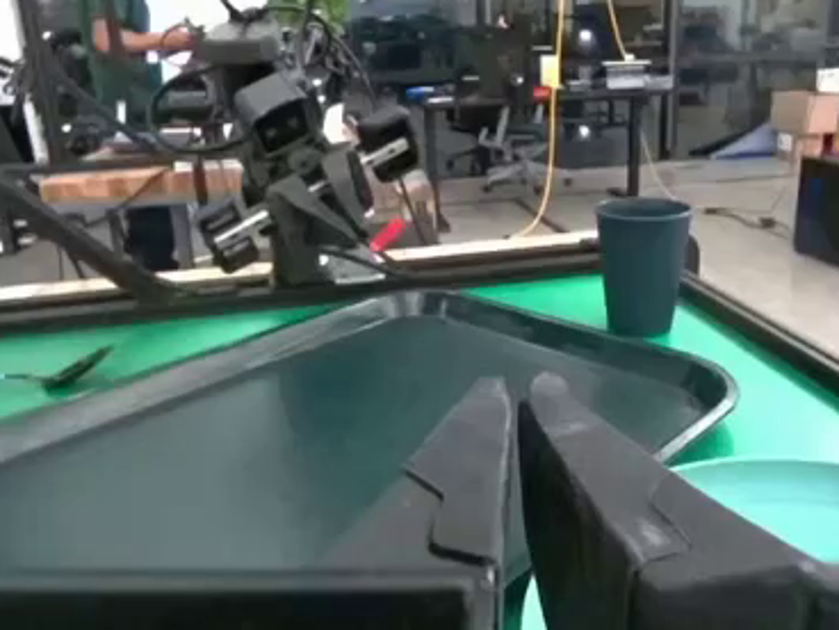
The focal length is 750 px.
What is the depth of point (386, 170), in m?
0.620
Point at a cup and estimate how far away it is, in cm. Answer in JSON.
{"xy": [639, 220], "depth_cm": 60.0}
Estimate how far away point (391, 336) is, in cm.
65.0
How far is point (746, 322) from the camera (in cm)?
61.9
